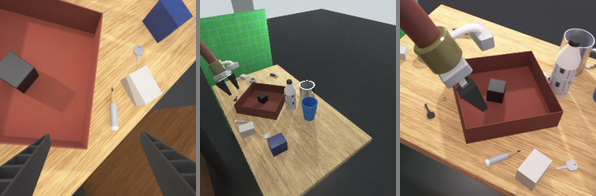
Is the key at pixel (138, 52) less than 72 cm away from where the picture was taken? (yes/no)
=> Yes
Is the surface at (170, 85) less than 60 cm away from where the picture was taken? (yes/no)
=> Yes
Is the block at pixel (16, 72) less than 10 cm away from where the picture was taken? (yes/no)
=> No
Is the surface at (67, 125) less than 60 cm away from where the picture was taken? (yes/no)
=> Yes
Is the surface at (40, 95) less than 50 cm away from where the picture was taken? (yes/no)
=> Yes
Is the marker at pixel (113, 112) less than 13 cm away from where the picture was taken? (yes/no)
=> No
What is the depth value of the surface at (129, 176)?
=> About 60 cm
